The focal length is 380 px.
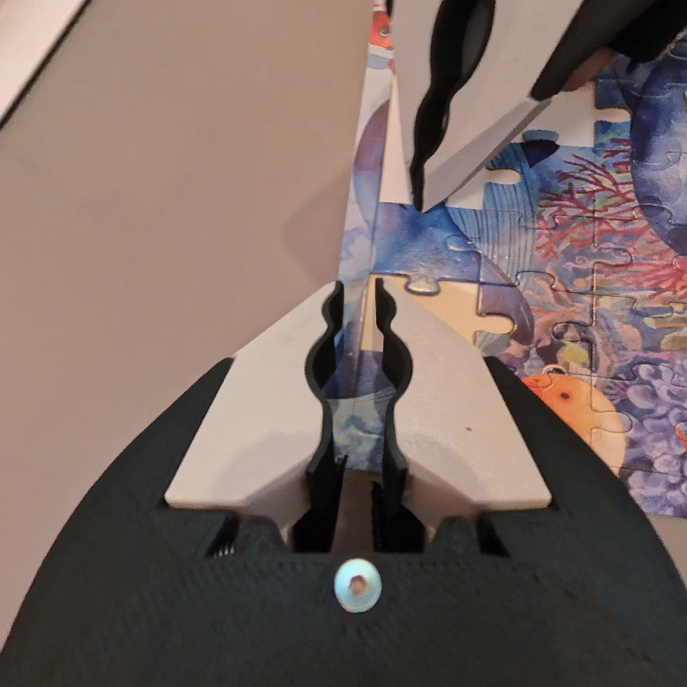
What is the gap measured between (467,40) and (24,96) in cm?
22.2

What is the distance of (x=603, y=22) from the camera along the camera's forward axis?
8.1 centimetres

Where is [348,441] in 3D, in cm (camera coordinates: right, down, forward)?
(0.3, 3.9, 15.7)

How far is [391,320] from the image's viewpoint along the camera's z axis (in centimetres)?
10.8

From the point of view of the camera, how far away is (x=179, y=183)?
0.18 metres

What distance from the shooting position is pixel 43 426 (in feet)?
0.57

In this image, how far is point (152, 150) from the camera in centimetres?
18.4

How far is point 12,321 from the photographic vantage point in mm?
181

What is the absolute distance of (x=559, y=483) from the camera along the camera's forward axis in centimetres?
6.5

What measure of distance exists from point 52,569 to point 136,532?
0.035 feet

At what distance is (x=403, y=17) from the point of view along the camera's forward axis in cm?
11.4

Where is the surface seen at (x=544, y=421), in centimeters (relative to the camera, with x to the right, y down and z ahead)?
(4.1, 1.6, 7.6)

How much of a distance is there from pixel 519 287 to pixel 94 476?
197 millimetres

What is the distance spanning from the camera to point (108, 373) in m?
0.17

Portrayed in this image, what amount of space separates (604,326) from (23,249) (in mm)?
265

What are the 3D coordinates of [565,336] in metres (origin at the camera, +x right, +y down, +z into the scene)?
(0.092, -0.003, 0.151)

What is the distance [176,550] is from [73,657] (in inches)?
0.59
